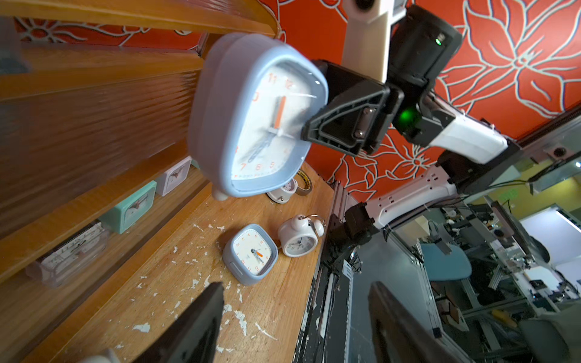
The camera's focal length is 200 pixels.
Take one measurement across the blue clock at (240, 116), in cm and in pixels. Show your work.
True size ≈ 8.3 cm
Opposite edges: (193, 101), (300, 137)
Apparent size = √((300 - 193)² + (137 - 101)²) = 113 px
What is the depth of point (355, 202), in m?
0.89
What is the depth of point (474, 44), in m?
0.56
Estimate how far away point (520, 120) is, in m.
0.61
